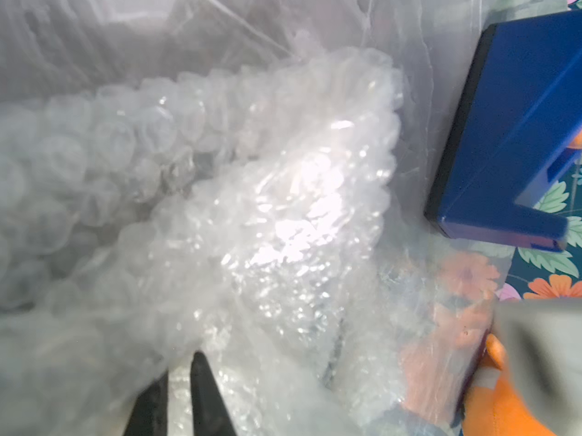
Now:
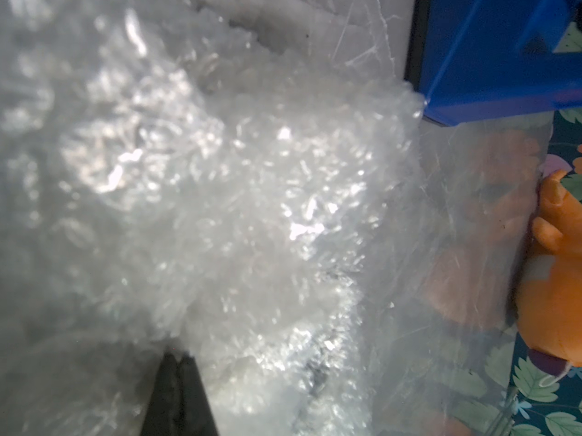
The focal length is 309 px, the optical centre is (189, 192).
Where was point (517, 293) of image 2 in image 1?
[466, 397]
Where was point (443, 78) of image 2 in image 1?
[458, 203]
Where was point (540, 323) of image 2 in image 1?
[481, 427]
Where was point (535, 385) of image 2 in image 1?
out of view
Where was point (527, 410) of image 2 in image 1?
out of view
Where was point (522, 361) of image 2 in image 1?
out of view
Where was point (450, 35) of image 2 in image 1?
[468, 175]
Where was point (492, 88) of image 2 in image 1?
[492, 221]
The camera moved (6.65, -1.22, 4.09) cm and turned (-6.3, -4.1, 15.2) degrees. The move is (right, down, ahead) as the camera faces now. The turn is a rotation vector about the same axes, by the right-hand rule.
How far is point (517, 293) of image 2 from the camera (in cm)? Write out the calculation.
Match in image 1: (466, 397)
Lens distortion: small, but non-square pixels can throw off triangulation
Depth by eye: about 42.2 cm
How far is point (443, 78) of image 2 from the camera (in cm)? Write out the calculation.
Match in image 1: (458, 203)
Lens distortion: small, but non-square pixels can throw off triangulation
Depth by eye: about 16.2 cm
